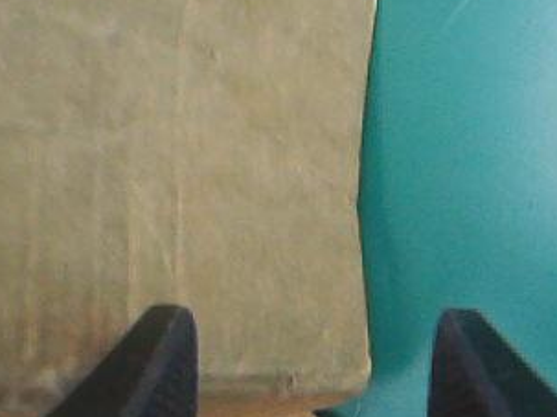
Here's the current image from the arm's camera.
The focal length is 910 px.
<question>How far back from the lens is pixel (x=326, y=236)? Report lengths in millimeters. Number only.</question>
<answer>206</answer>
<question>between pixel (x=403, y=19) and pixel (x=462, y=414) which is further from camera</question>
<answer>pixel (x=403, y=19)</answer>
<question>So is pixel (x=453, y=313) further from the camera than 71mm, would you say? Reply YES or NO.</question>
<answer>YES</answer>
<question>Say the depth of pixel (x=296, y=313). Report lengths in millimeters. Number only.</question>
<answer>188</answer>
